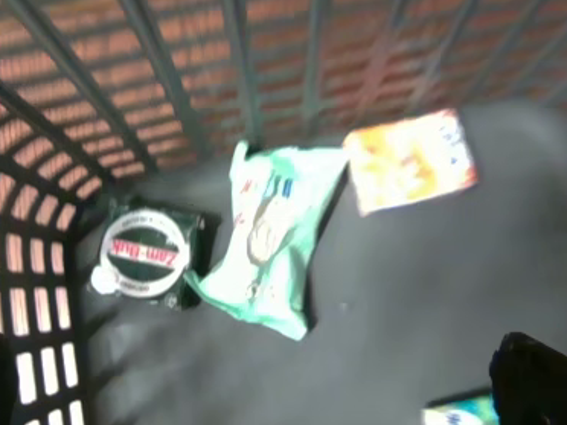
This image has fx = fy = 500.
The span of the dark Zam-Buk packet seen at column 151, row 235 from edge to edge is 6.3 centimeters.
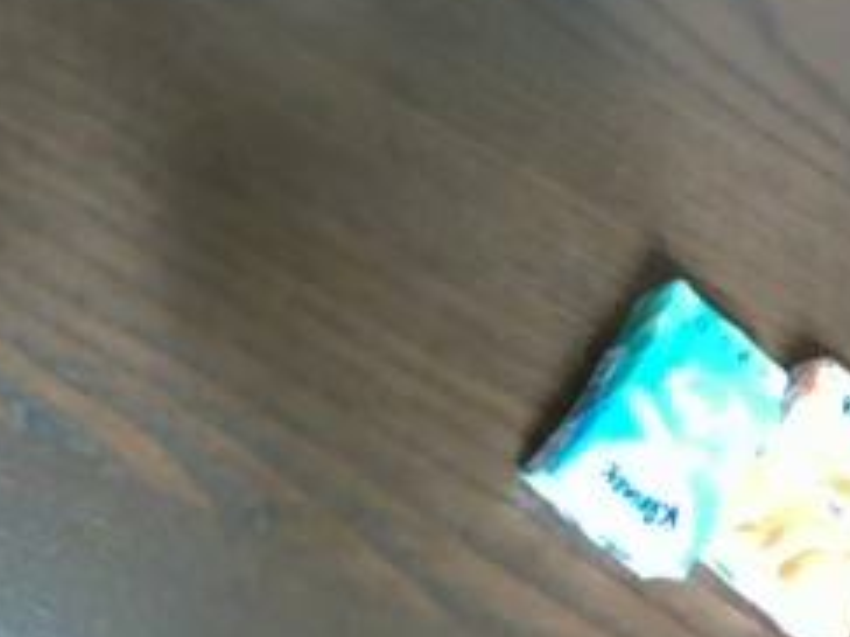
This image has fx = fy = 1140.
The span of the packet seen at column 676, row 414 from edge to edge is 5.0 centimeters.
